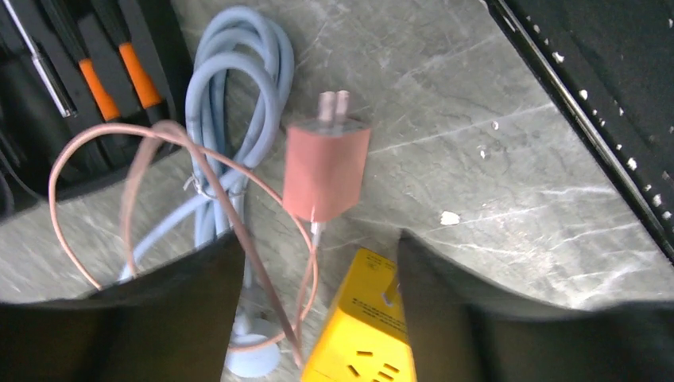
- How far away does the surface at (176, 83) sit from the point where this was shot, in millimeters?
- about 184mm
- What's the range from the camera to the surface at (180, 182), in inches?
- about 9.0in
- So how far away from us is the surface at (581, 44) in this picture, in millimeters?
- about 148mm
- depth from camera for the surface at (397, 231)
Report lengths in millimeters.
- about 202mm
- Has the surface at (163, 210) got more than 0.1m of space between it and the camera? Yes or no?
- yes
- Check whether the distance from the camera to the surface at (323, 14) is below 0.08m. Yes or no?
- no
